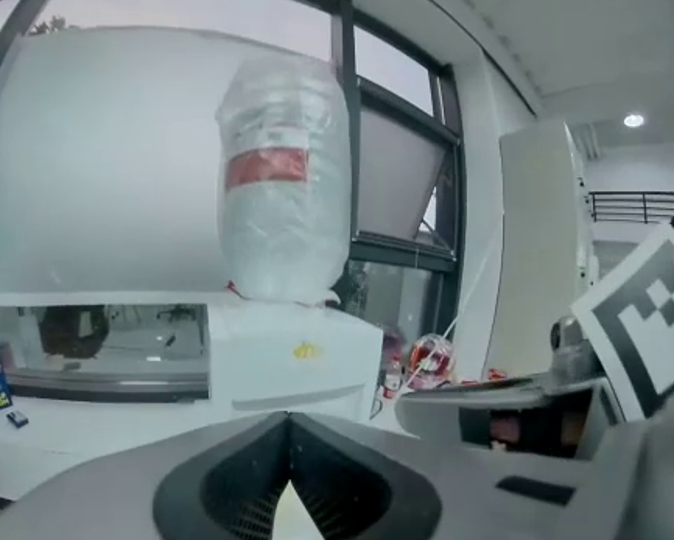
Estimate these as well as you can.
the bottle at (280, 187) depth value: 349 mm
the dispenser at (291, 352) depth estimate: 320 mm
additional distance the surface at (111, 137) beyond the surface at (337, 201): 167 mm
